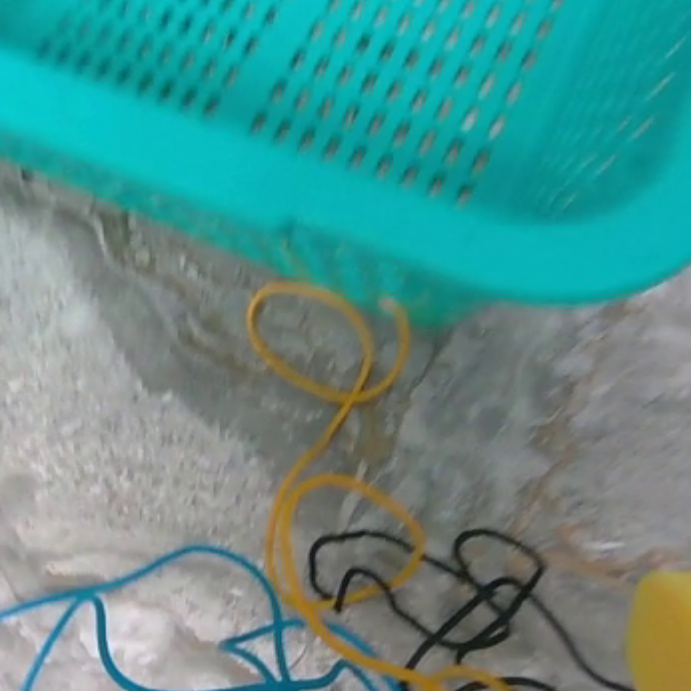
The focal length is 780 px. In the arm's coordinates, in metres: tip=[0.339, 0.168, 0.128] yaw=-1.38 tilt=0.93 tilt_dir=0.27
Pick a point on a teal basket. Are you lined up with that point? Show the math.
Teal basket: pixel (440, 76)
Where the gripper would land, going straight down: (299, 675)
Gap right in the image ≈ 0.058 m
Gap up in the image ≈ 0.181 m
Image right, in the arm's axes = (cos(yaw), sin(yaw)) = (cos(-1.38), sin(-1.38)) = (0.190, -0.982)
Image up, in the arm's axes = (-sin(yaw), cos(yaw)) = (0.982, 0.190)
Move = gap right × image right + gap up × image up = 0.058 × (0.190, -0.982) + 0.181 × (0.982, 0.190) = (0.189, -0.023) m
Target = tip + move = (0.339, 0.168) + (0.189, -0.023) = (0.528, 0.145) m
Distance to move = √(0.189² + (-0.023)²) = 0.190 m
Lined up (within 0.02 m)? 0.190 ≥ 0.02, so no
